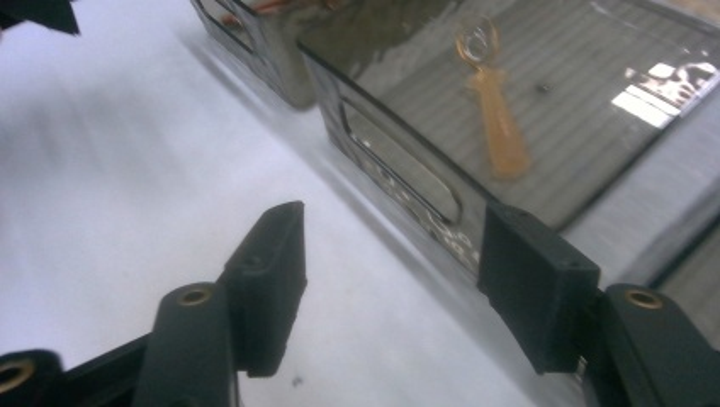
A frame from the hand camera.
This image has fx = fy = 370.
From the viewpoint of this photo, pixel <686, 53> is 25 centimetres away.
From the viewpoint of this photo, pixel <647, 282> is 18 centimetres away.
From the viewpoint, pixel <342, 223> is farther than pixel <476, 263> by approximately 4 centimetres.
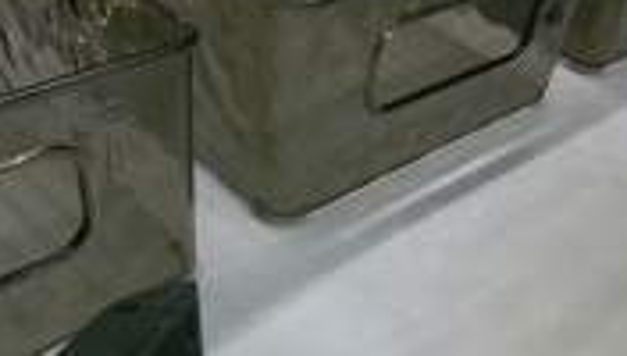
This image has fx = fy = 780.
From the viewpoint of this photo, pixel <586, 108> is 33 centimetres away.
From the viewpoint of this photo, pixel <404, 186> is 27 centimetres away.
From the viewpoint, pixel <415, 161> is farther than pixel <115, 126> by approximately 11 centimetres.
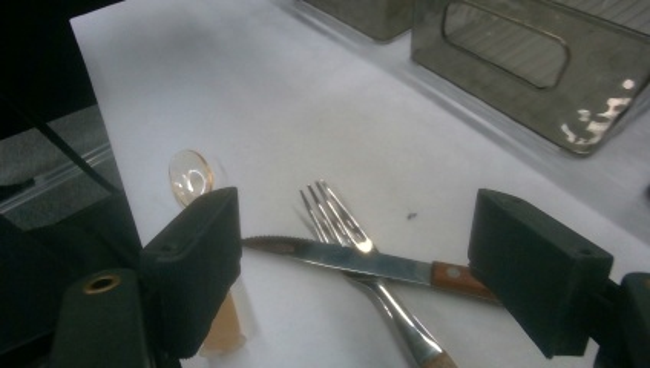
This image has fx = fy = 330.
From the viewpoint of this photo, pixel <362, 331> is 16 centimetres away.
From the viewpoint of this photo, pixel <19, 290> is 20 centimetres away.
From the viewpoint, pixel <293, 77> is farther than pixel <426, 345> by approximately 14 centimetres.
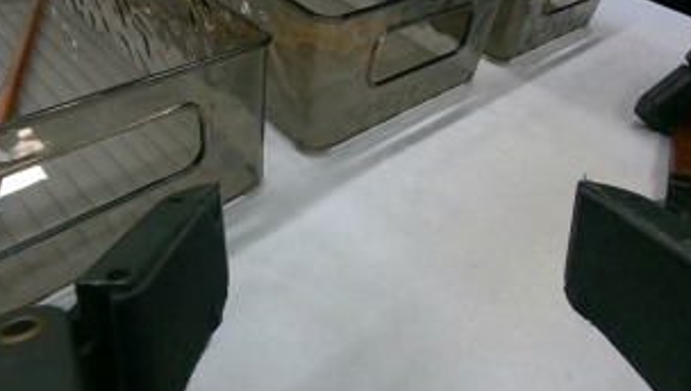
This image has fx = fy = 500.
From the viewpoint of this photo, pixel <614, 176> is 28 centimetres away.
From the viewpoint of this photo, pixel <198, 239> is 9 centimetres away.
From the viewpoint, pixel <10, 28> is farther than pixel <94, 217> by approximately 13 centimetres.
